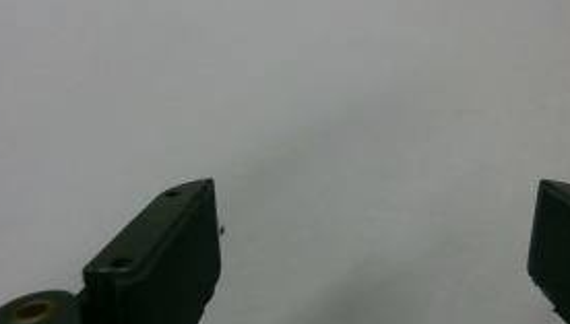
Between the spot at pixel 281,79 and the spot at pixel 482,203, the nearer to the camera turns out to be the spot at pixel 482,203.
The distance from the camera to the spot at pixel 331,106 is 7.2 in.
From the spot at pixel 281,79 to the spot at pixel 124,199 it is 3.1 in.
